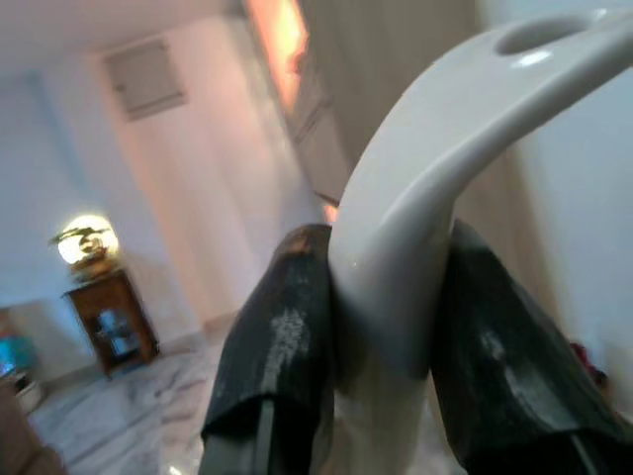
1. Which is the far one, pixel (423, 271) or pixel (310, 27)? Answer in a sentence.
Of pixel (423, 271) and pixel (310, 27), the one sitting further away is pixel (310, 27).
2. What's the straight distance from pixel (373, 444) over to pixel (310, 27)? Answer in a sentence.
Between pixel (373, 444) and pixel (310, 27), the distance is 101.1 cm.
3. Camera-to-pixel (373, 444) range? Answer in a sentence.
In this image, the depth of pixel (373, 444) is roughly 8.6 cm.
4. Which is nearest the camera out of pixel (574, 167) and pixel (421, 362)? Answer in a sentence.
Between pixel (574, 167) and pixel (421, 362), the lens is nearest to pixel (421, 362).
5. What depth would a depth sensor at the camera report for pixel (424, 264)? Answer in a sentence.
The range from the camera to pixel (424, 264) is 6.3 cm.
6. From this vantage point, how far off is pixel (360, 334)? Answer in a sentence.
The range from the camera to pixel (360, 334) is 7.0 cm.
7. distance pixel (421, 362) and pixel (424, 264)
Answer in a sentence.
The estimated distance from pixel (424, 264) to pixel (421, 362) is 2.2 cm.
